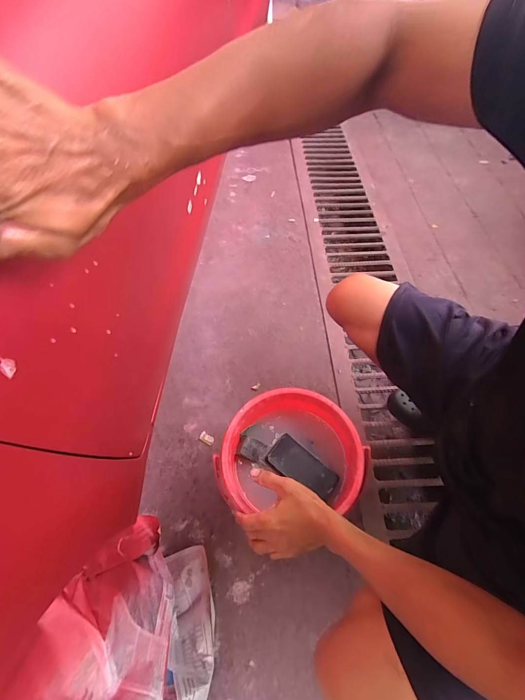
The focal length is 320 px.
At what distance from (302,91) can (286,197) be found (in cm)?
115.7

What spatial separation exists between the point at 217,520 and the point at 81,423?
19.90 inches

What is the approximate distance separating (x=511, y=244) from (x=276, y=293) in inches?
36.20

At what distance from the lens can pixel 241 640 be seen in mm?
601

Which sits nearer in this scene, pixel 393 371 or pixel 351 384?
pixel 393 371

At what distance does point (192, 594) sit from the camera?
2.090 ft

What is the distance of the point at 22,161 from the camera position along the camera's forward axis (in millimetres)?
184

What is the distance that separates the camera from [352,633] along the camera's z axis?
0.368 metres

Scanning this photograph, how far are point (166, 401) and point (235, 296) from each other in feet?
1.306

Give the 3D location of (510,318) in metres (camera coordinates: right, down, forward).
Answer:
(0.779, -0.098, 0.981)

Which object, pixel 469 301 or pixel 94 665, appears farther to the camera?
pixel 469 301

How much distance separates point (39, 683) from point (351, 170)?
1674 millimetres

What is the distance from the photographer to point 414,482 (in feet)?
2.410

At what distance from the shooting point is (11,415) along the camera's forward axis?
0.241 metres

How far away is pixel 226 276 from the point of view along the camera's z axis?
110.2 cm

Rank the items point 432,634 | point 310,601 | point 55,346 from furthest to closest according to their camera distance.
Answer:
point 310,601, point 432,634, point 55,346

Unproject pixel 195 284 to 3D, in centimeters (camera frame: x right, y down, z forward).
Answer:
(-22.8, -22.6, 108.3)

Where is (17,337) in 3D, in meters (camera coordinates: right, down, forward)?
(-0.184, -0.009, 0.240)

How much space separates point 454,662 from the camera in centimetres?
29.8

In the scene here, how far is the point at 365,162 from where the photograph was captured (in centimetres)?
137.9

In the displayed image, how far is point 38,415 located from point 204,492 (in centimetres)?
55.8

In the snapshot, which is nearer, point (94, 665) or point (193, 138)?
point (193, 138)

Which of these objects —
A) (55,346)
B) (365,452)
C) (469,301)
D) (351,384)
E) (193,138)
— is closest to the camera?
(193,138)
